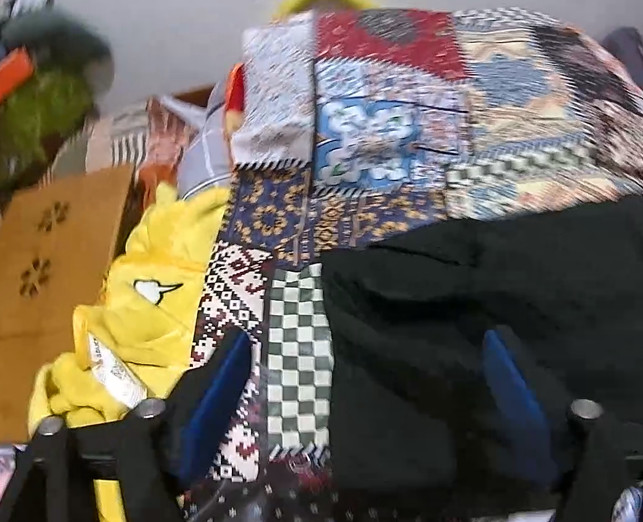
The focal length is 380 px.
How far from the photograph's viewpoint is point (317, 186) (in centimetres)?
45.2

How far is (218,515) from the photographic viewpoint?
0.239 metres

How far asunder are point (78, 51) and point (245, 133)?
118.9 centimetres

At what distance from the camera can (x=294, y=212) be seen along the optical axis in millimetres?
454

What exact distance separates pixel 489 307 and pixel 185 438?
25.3 cm

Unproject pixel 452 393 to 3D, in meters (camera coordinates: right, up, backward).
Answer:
(0.087, -0.092, -0.237)

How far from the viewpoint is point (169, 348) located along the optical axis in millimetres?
335

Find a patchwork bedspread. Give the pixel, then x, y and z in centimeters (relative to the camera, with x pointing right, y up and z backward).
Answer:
(399, 113), at (9.7, 18.7, -45.0)

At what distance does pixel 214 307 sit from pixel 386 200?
0.225 meters

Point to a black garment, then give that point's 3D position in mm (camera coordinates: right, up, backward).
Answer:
(553,304), at (183, -38, -260)

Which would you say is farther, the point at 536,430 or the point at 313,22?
the point at 313,22

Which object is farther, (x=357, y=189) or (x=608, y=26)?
(x=608, y=26)

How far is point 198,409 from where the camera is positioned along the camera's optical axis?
8.1cm

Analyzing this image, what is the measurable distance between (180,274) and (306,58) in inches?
12.48

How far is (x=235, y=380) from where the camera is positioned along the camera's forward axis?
3.97 inches

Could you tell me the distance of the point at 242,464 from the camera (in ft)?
0.926

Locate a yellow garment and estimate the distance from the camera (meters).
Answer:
(144, 293), 0.377 meters

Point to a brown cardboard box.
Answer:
(39,293)

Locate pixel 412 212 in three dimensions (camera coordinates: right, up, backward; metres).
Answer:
(0.093, 0.050, -0.381)

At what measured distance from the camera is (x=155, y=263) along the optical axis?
0.402 meters

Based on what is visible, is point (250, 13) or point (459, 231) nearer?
point (459, 231)
